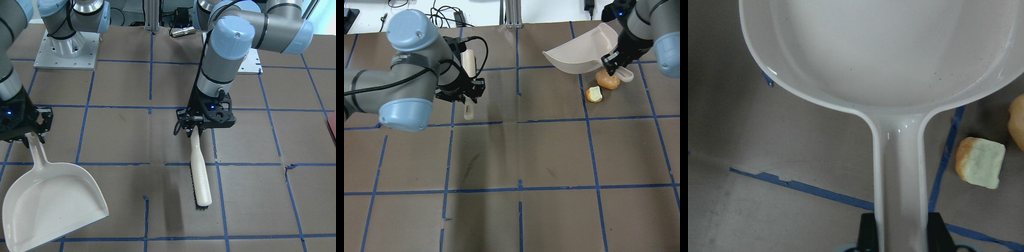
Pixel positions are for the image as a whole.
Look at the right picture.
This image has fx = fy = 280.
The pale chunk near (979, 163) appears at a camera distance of 35.4 centimetres.
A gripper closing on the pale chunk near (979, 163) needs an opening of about 5.7 centimetres.
